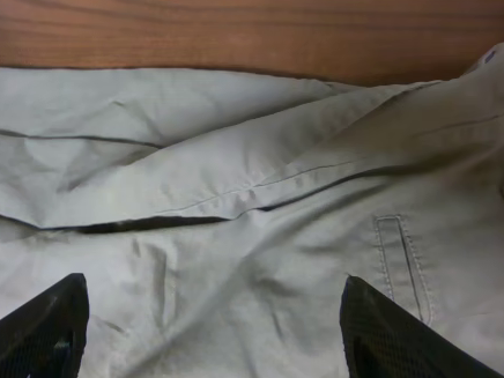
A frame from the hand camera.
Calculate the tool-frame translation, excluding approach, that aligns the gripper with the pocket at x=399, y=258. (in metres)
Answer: To center the pocket at x=399, y=258 on the tool axis, the gripper moves 0.110 metres to the right and 0.072 metres down.
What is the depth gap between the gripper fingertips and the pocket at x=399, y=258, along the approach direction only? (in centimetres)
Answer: The axial distance from the jaws to the pocket at x=399, y=258 is 11.1 centimetres.
